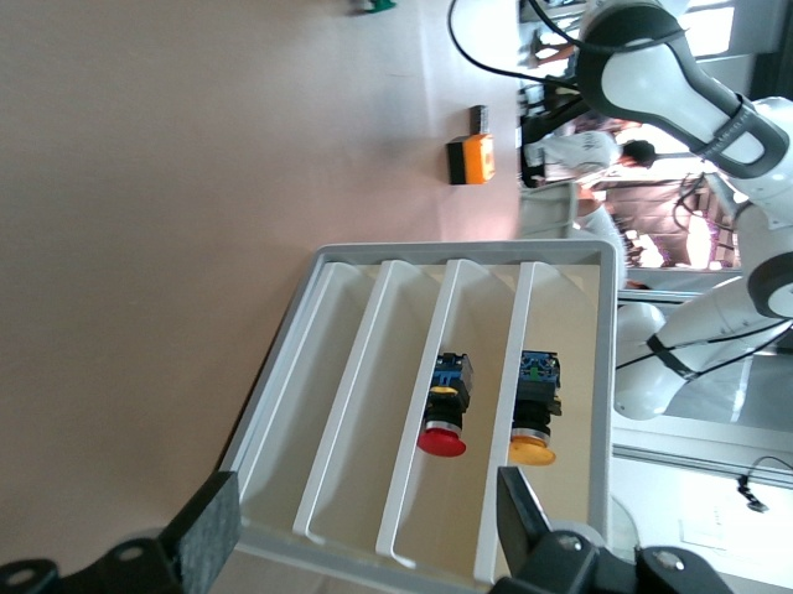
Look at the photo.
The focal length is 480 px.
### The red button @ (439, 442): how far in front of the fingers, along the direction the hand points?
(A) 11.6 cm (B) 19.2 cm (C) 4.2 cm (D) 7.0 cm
(B)

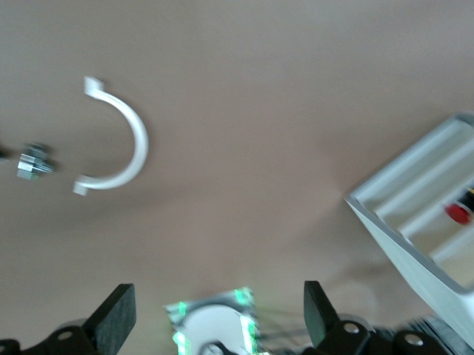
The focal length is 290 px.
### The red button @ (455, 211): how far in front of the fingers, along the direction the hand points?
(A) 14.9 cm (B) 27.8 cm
(B)

